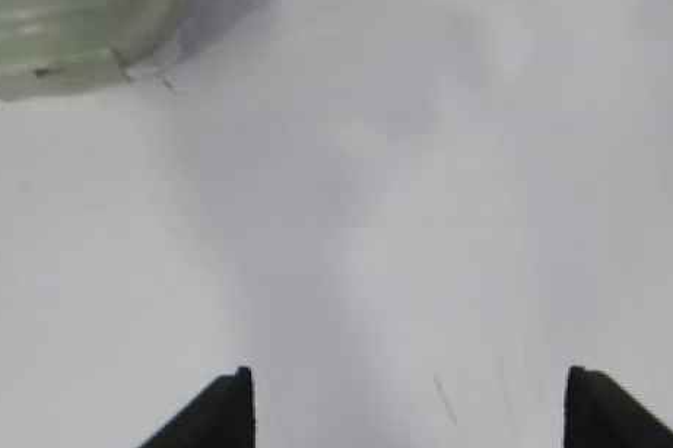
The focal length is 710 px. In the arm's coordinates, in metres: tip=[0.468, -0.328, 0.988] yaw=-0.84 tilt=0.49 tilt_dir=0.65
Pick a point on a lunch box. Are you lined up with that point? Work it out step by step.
Lunch box: at (62, 13)
Where the gripper would land: (379, 357)
Error right in the picture ≈ -0.111 m
Error up in the picture ≈ 0.122 m
Picture right, in the arm's axes = (cos(yaw), sin(yaw)) = (cos(-0.84), sin(-0.84)) = (0.667, -0.745)
Picture up, in the arm's axes = (-sin(yaw), cos(yaw)) = (0.745, 0.667)
Move = error right × picture right + error up × picture up = -0.111 × (0.667, -0.745) + 0.122 × (0.745, 0.667) = (0.017, 0.164) m
New position = tip + move = (0.468, -0.328) + (0.017, 0.164) = (0.485, -0.164) m
Length of the move = √(0.017² + 0.164²) = 0.165 m
Lined up (within 0.02 m)? 0.165 ≥ 0.02, so no
